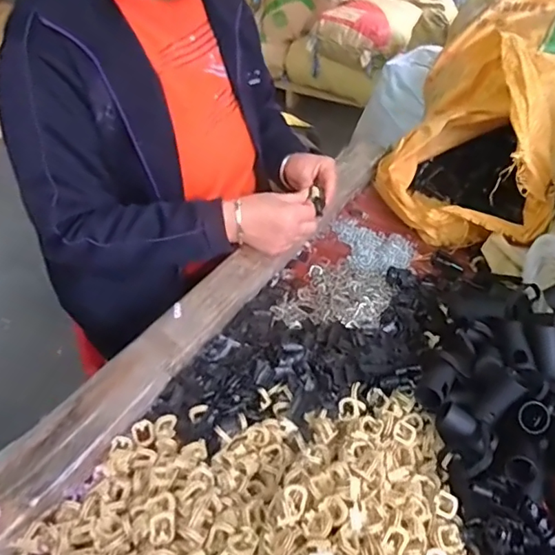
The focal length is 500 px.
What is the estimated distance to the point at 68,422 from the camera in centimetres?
57.0

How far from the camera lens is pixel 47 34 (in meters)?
0.584

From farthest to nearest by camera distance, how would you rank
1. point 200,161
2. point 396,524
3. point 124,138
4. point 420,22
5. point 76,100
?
point 420,22 → point 200,161 → point 124,138 → point 76,100 → point 396,524

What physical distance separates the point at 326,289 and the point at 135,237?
10.71 inches

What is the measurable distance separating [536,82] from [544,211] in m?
0.205

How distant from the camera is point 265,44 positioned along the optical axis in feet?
8.273

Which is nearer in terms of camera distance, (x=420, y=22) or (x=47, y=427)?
(x=47, y=427)

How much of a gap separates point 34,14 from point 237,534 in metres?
0.586

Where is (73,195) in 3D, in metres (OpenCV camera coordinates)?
(-0.257, -0.108, 0.676)

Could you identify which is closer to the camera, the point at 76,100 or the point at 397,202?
the point at 76,100

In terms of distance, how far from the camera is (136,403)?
0.587 meters

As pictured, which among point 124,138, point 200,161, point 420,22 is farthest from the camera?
point 420,22

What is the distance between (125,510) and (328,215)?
0.514 m

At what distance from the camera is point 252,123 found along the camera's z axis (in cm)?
83.7

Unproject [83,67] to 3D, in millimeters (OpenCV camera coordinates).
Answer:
(-223, -247, 604)

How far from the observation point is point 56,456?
54.3 centimetres

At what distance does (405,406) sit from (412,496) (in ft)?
0.327

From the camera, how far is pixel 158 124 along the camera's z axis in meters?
0.694

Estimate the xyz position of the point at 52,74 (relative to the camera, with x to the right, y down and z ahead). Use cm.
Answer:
(-24.7, -22.8, 58.2)

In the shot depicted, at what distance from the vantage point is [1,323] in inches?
73.96

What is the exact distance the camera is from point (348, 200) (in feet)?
2.858

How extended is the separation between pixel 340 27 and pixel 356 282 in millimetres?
1894
